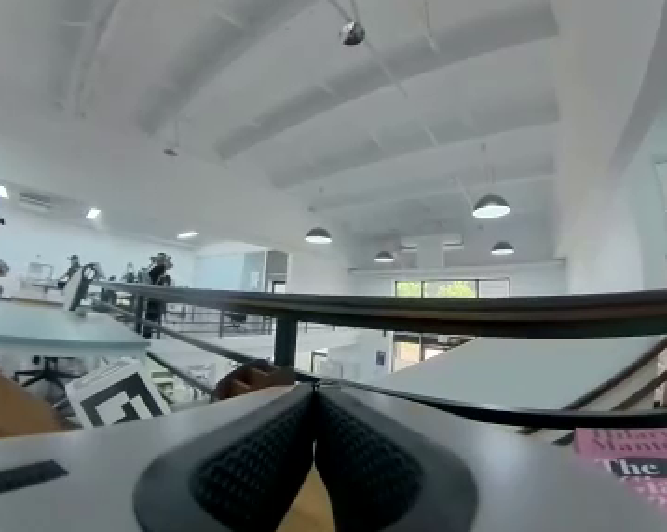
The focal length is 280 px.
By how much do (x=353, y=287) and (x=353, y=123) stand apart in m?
3.90

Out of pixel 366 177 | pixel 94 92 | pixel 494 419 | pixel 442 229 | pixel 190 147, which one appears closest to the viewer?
pixel 494 419

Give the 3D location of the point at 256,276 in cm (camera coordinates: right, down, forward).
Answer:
(-161.4, 22.9, 577.5)

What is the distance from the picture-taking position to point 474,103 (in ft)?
10.75

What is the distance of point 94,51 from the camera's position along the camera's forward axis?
1.85 m

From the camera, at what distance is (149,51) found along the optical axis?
227.2 cm

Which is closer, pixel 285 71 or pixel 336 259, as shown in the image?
pixel 285 71

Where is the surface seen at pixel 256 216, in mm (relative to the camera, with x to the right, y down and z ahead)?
(-1548, -978, 5442)

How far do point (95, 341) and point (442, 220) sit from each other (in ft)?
21.99

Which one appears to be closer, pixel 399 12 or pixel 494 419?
pixel 494 419

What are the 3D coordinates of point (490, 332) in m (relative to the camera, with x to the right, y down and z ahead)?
(0.296, 0.128, 0.496)

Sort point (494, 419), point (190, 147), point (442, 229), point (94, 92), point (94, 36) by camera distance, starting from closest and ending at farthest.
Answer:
1. point (494, 419)
2. point (94, 36)
3. point (94, 92)
4. point (190, 147)
5. point (442, 229)

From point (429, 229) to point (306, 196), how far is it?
9.790 feet

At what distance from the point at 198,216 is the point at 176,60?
2741 mm

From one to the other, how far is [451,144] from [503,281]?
3.70 meters

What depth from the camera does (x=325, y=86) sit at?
3.23m

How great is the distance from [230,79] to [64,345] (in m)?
3.48

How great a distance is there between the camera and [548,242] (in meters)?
5.47

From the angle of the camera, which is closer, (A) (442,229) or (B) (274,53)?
(B) (274,53)

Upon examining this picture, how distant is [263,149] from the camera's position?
470.8cm

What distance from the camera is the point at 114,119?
11.103 ft

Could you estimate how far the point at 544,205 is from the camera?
17.492 feet

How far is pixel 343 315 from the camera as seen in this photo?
682 mm
